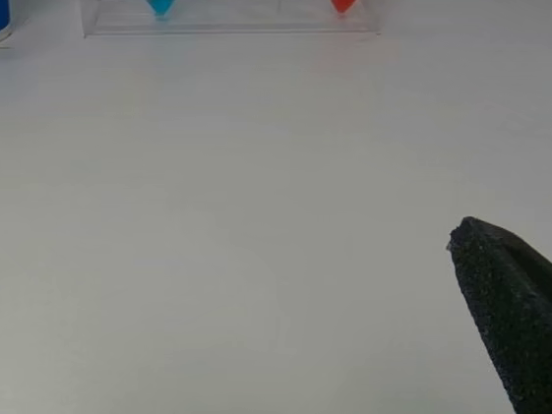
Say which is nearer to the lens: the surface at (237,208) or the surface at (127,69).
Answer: In this photo, of the surface at (237,208) and the surface at (127,69), the one closer to the camera is the surface at (237,208).
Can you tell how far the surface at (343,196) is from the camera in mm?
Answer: The picture puts the surface at (343,196) at a depth of 366 millimeters.
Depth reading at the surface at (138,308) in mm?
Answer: The surface at (138,308) is at a depth of 283 millimeters.
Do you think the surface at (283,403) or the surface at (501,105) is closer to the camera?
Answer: Comparing the surface at (283,403) and the surface at (501,105), the smaller distance from the camera belongs to the surface at (283,403).
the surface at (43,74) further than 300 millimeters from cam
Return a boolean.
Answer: True
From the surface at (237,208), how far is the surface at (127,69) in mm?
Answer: In the real scene, the surface at (237,208) and the surface at (127,69) are separated by 190 millimeters, point to point.
